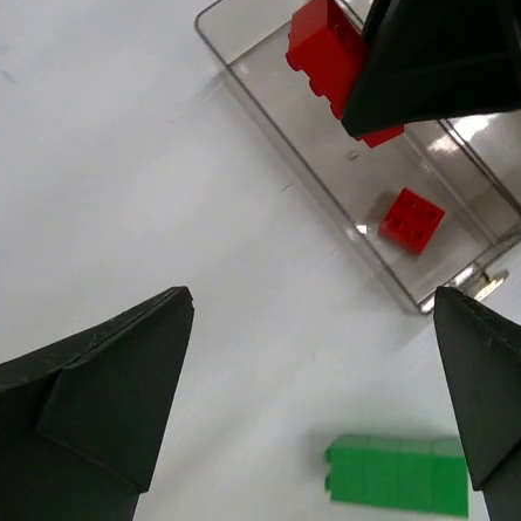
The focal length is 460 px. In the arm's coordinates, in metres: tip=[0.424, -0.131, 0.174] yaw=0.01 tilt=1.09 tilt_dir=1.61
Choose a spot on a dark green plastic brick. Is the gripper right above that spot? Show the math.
Dark green plastic brick: at (377, 471)
Spot straight below the gripper: (333, 318)
Gap right in the image ≈ 0.026 m
Gap up in the image ≈ -0.087 m
Image right, in the arm's axes = (cos(yaw), sin(yaw)) = (cos(0.01), sin(0.01)) = (1.000, 0.010)
Image up, in the arm's axes = (-sin(yaw), cos(yaw)) = (-0.010, 1.000)
Move = gap right × image right + gap up × image up = 0.026 × (1.000, 0.010) + (-0.087) × (-0.010, 1.000) = (0.027, -0.087) m
New position = tip + move = (0.424, -0.131) + (0.027, -0.087) = (0.451, -0.218) m
Distance to move = √(0.027² + (-0.087)²) = 0.091 m
Lined up (within 0.02 m)? 0.091 ≥ 0.02, so no
